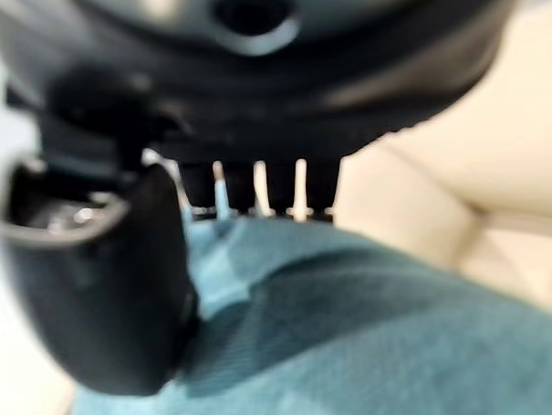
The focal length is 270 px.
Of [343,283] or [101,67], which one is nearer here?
[101,67]

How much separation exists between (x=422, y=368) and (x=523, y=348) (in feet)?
0.085

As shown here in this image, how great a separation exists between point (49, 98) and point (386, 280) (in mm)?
96

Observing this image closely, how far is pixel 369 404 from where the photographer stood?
60 mm

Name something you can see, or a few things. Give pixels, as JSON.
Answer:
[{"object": "blue cushion", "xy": [346, 352]}]

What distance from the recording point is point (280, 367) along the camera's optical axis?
6.8cm

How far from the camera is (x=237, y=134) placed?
6.3 centimetres

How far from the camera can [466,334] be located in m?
0.071

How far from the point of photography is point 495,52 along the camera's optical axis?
5.8 centimetres

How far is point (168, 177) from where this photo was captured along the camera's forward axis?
0.221 feet

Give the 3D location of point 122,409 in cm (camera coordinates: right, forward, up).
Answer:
(-4.4, 7.7, -5.8)

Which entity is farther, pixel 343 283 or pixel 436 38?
pixel 343 283

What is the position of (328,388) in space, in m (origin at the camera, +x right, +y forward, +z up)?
(0.012, 0.063, -0.042)

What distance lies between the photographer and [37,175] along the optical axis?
60mm

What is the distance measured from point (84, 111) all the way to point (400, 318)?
3.55 inches

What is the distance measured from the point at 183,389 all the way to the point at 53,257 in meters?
0.046

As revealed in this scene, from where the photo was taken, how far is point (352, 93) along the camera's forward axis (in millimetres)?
54
